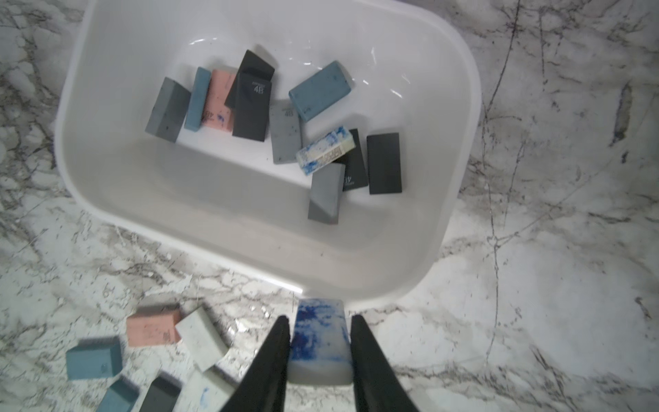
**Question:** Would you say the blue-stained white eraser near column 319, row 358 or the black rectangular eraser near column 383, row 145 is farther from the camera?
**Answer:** The black rectangular eraser

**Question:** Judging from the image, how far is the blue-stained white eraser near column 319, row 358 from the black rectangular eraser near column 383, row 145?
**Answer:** About 149 mm

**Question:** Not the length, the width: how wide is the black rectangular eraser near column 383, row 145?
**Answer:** About 25 mm

